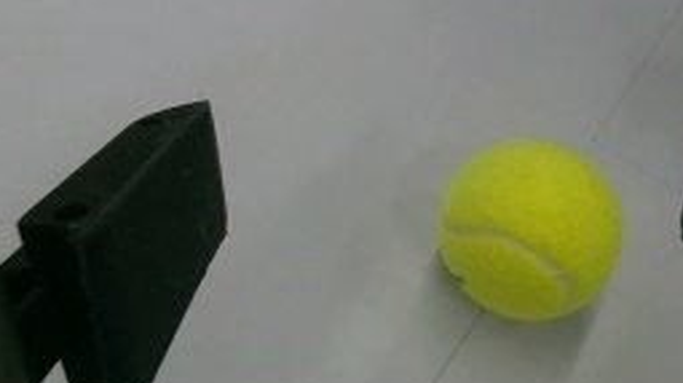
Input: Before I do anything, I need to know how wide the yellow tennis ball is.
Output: That'd be about 63 mm.
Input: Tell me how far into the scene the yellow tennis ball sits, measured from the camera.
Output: I'd say 189 mm.
